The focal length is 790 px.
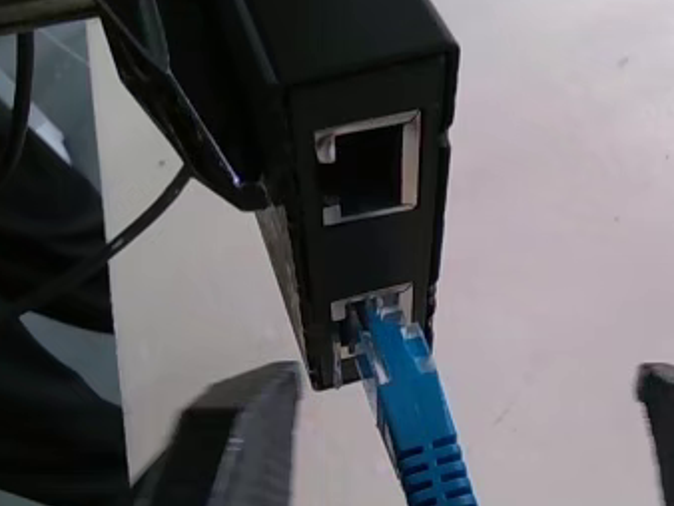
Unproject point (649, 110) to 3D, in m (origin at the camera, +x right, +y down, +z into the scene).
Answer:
(0.122, -0.056, 0.305)

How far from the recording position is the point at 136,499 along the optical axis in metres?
0.070

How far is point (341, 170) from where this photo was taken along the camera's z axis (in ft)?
0.337

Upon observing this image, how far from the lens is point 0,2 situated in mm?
187

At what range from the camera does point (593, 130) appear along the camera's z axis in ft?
1.017

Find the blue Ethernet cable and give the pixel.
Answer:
(429,457)

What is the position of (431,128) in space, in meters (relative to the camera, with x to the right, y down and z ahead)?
(0.012, -0.015, 0.099)

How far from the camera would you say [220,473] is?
0.070 m

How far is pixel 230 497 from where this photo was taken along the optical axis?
2.71 inches

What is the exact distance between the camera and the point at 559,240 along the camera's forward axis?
0.283m

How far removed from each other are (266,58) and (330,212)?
22 millimetres

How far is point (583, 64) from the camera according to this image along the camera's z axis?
33.8cm
